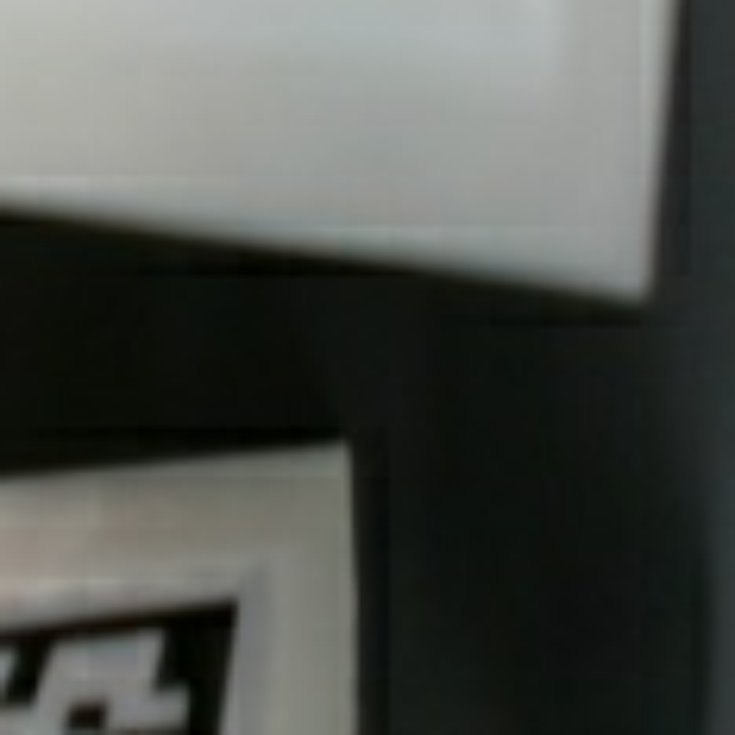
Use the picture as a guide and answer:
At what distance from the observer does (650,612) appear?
8.8 centimetres

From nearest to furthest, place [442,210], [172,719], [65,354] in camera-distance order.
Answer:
[442,210] < [172,719] < [65,354]

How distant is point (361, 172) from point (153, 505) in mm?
44

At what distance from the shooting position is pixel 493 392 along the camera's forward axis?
8.5 centimetres

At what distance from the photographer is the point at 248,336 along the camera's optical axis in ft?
0.274

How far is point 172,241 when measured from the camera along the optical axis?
82 mm

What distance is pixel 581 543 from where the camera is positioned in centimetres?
8.7

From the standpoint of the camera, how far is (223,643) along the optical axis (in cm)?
6.8

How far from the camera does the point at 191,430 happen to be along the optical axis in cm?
8.5

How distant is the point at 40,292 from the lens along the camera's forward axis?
0.271 ft

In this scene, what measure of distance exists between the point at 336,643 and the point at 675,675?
1.46 inches

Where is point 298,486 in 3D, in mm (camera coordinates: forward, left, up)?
(81, 6, -6)

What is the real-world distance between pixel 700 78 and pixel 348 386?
3.2 cm

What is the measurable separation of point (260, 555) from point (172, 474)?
0.012 meters

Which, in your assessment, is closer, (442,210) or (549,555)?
(442,210)

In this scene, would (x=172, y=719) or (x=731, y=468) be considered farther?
(x=731, y=468)

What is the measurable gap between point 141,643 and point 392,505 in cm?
2.6

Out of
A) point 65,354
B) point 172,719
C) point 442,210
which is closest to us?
point 442,210

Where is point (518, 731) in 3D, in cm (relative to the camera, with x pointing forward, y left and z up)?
(9.0, -1.4, -1.9)

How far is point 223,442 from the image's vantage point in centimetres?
8.5

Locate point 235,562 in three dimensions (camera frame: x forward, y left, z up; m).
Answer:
(0.074, 0.010, -0.008)

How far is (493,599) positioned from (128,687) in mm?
35
